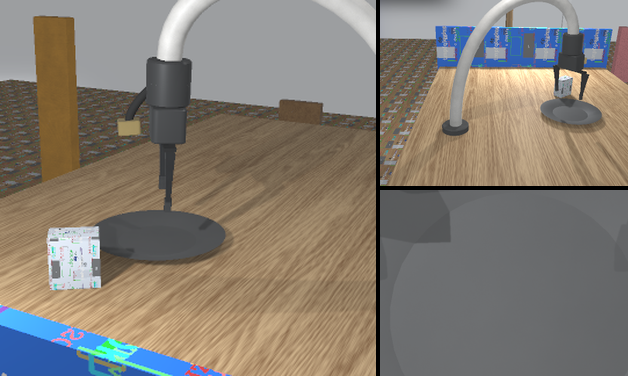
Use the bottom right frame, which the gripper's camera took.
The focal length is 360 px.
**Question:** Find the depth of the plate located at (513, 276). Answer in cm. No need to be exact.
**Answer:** Close to 19 centimetres.

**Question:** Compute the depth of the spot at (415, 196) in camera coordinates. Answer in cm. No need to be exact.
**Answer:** It's 18 centimetres away.

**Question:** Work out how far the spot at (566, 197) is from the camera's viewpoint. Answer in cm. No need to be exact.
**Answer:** The camera is 18 centimetres from the spot at (566, 197).

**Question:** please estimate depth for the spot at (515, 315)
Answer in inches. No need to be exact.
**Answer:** 8 inches from the camera.

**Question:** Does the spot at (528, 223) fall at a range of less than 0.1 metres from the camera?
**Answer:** nope

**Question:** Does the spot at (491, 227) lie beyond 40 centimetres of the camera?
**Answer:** nope

